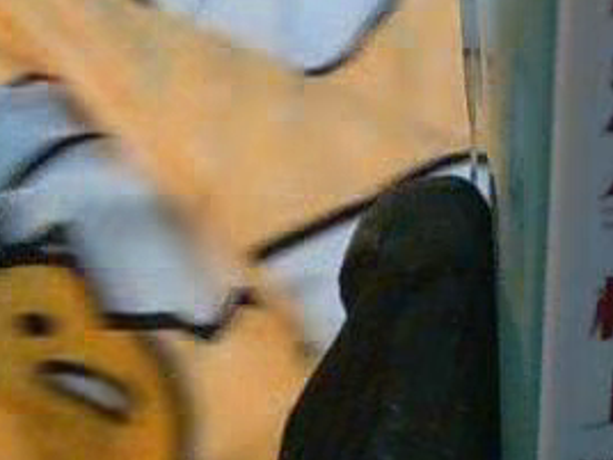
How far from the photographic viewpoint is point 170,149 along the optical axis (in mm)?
329

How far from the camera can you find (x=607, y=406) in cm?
5.4

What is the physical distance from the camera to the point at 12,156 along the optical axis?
1.070ft

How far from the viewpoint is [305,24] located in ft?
1.338

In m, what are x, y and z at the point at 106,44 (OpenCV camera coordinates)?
(-0.074, -0.070, 0.362)

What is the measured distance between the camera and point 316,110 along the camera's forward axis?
1.097 ft

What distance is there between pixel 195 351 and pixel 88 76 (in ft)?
0.369

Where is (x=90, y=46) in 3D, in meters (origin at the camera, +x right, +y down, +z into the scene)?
(-0.079, -0.069, 0.361)

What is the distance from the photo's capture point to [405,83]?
0.376 metres

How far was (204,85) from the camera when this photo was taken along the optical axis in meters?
0.346

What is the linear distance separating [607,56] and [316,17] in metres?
0.369

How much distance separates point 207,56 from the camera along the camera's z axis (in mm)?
357

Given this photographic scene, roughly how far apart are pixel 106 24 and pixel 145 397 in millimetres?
149

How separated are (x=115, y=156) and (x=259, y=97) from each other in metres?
0.053

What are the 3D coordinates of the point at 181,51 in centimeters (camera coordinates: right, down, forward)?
(-4.6, -6.8, 36.0)

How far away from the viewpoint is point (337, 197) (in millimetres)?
308

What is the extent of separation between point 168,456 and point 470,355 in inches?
9.86

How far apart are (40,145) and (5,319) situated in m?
0.063
